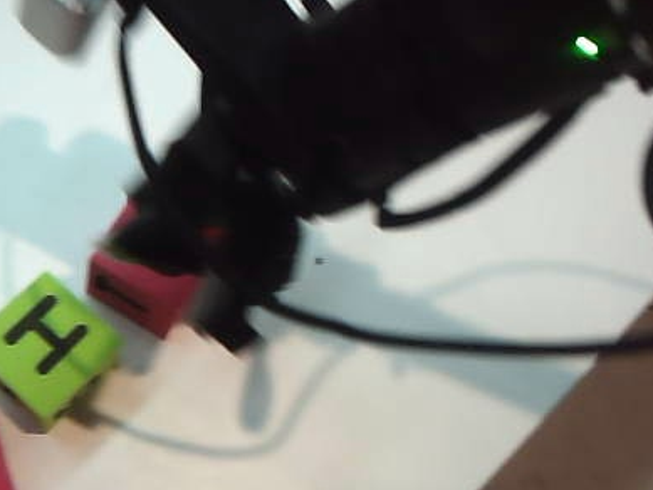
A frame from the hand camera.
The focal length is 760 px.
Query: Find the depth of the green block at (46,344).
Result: 35.0cm
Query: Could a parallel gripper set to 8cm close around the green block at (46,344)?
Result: yes
